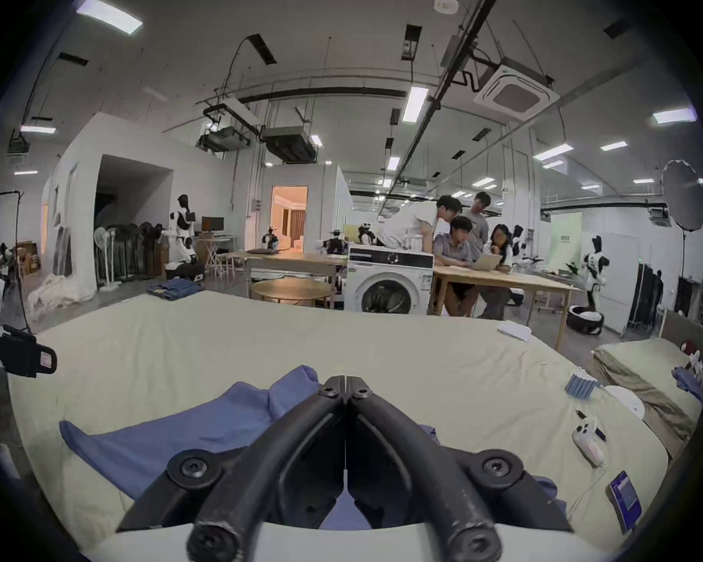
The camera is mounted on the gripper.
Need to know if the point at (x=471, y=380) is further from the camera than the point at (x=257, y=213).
No.
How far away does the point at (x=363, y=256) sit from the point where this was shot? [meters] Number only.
1.42
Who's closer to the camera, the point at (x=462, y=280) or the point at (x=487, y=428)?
point at (x=487, y=428)
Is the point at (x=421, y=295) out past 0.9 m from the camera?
Yes.
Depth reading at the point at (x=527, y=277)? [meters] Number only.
1.71
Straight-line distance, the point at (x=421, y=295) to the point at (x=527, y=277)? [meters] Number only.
1.28
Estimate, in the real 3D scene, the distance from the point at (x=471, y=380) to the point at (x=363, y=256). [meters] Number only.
1.06
